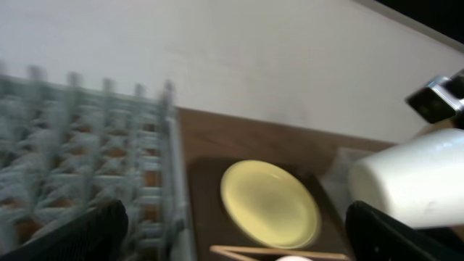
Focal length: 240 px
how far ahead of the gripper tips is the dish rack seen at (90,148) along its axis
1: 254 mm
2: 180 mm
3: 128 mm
1
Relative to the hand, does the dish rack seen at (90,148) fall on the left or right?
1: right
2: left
2
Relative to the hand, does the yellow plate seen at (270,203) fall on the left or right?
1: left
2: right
2
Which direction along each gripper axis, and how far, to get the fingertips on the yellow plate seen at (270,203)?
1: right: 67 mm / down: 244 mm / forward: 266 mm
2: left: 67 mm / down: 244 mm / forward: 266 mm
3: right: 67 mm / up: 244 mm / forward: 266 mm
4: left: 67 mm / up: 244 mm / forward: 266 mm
1
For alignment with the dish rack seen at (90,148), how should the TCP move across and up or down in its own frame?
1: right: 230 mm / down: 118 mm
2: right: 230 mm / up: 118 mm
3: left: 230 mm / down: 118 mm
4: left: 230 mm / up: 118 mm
3
